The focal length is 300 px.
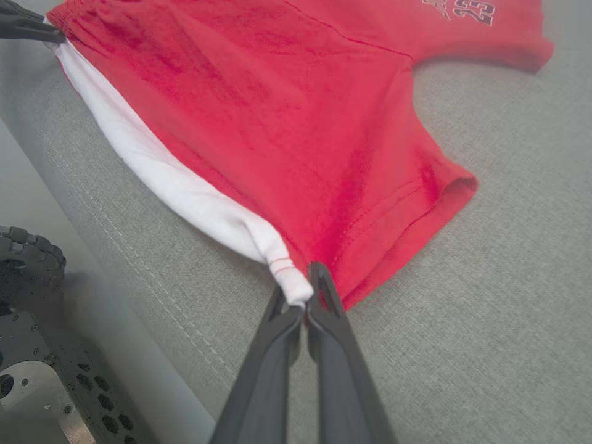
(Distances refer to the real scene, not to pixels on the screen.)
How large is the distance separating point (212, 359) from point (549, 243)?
0.180 meters

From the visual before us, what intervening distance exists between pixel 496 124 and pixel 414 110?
2.29 inches

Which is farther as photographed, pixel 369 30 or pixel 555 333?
pixel 369 30

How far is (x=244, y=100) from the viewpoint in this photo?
7.34 inches

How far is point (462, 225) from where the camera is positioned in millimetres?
157

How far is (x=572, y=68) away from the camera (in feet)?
0.729

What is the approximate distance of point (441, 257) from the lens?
0.493 ft

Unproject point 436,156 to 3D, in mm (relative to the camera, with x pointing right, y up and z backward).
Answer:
(73, 34, -160)

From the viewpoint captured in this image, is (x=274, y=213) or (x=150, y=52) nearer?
(x=274, y=213)

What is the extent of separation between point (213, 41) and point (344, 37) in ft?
0.271

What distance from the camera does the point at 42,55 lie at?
0.273m

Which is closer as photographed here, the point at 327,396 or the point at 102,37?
the point at 327,396

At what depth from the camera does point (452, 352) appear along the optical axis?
0.130 metres

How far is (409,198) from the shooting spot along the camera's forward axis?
153mm

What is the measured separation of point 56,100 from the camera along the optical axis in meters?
0.243

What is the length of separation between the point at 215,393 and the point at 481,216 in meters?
0.163

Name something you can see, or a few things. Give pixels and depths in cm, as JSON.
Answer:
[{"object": "garment", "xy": [275, 105], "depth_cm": 18.4}]

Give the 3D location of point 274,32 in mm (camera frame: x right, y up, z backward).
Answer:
(-14, 124, -209)
